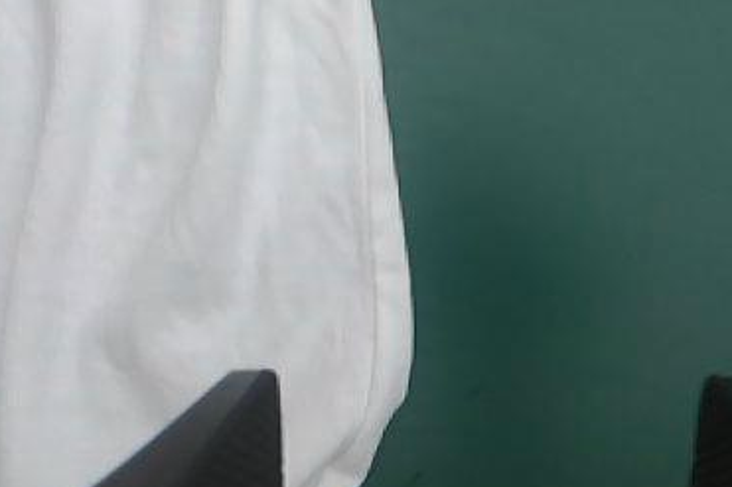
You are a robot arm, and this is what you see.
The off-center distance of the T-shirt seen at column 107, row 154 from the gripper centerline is 10.7cm left.
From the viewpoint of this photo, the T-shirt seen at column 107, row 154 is 27.8cm away.
